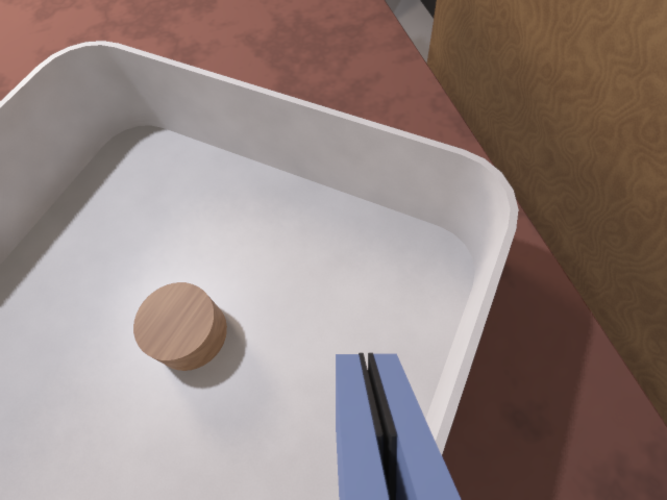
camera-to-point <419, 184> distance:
26.1 cm
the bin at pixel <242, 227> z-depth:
29.8 cm
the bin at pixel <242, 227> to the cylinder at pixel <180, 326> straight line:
8.4 cm
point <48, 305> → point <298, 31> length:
29.7 cm
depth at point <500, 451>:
23.0 cm
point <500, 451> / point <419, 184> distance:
15.2 cm
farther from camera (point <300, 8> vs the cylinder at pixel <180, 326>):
point <300, 8>
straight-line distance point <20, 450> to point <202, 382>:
10.4 cm
